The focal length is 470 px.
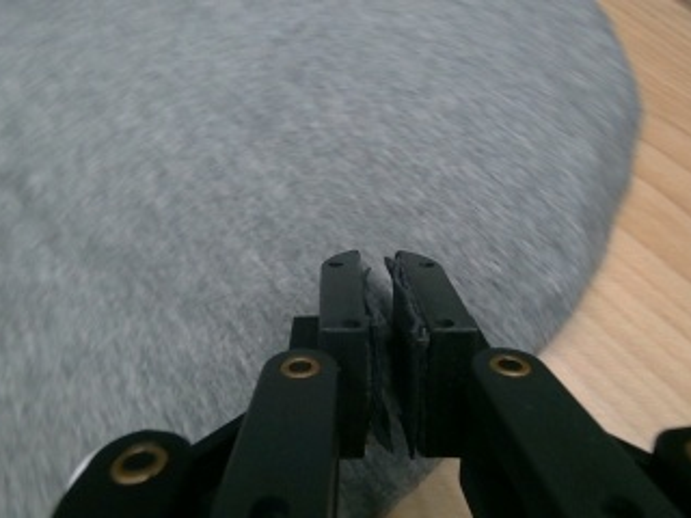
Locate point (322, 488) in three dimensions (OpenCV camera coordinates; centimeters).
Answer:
(-0.2, 2.4, 4.9)

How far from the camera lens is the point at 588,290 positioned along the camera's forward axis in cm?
11.4

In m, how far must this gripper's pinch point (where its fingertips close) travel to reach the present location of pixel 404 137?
0.037

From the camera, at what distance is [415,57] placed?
135 mm

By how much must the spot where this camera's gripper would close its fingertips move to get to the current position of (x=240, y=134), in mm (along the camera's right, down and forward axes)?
(-33, -37, 1)

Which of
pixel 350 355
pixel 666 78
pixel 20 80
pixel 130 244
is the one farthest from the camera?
pixel 666 78

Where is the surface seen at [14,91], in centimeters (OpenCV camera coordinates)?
(-8.7, -4.4, 12.1)

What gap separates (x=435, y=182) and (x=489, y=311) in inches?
1.27

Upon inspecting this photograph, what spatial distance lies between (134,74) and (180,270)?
0.217 feet

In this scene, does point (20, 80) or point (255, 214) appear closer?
point (255, 214)

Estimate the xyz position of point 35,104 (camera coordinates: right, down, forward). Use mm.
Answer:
(-80, -40, 119)

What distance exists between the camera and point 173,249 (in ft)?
0.314

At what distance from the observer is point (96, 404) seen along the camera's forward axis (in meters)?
0.082

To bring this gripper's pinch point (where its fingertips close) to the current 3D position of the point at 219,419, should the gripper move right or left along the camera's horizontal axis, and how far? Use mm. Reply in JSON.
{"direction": "left", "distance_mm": 29}

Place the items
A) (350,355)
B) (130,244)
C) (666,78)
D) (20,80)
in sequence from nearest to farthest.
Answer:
(350,355), (130,244), (20,80), (666,78)

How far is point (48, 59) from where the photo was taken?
129 mm

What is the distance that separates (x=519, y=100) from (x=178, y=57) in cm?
9.5

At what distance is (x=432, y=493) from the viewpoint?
0.268 feet

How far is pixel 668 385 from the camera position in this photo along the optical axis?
11.2cm

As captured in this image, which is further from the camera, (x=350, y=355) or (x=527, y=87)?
(x=527, y=87)

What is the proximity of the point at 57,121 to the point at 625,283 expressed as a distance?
0.494 feet

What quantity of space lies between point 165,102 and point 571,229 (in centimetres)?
10.3

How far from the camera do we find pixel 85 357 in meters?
0.086

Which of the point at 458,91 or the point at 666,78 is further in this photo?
the point at 666,78

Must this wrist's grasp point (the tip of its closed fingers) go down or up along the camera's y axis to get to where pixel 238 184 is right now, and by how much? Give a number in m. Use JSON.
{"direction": "up", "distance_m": 0.023}

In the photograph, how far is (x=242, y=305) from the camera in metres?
0.091

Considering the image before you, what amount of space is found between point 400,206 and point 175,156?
53mm
